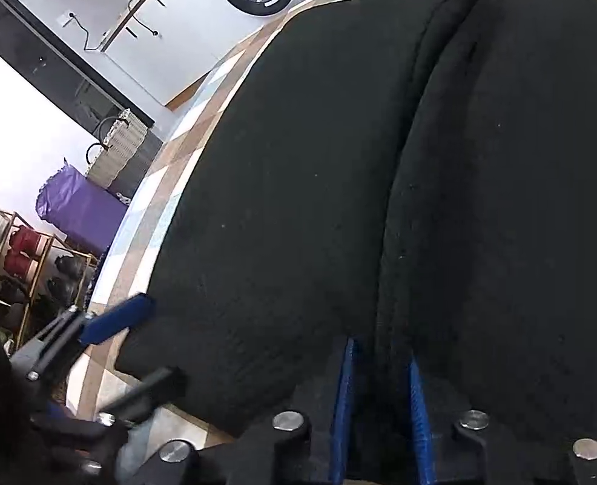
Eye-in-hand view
[INFO] the point at (452, 313) depth: 11 cm.
[INFO] the garment at pixel (513, 181) z-depth: 12 cm.
[INFO] farther from camera (the point at (118, 119) vs the point at (336, 472)): The point at (118, 119).
[INFO] depth at the point at (579, 462): 4 cm.
[INFO] measured depth of the point at (110, 187): 155 cm.
[INFO] depth separation the point at (474, 150) to the point at (410, 86): 3 cm.
